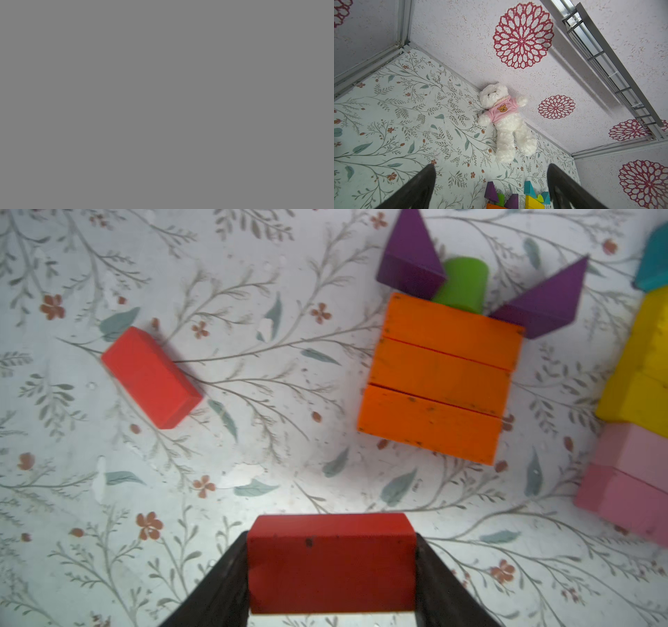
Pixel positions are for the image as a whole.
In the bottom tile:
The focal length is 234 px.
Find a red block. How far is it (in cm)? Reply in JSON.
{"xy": [331, 562], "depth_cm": 8.3}
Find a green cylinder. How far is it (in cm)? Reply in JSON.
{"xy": [465, 285], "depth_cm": 15.1}
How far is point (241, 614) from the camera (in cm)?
8.2
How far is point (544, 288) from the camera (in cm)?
13.8
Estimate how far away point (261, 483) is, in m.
0.164
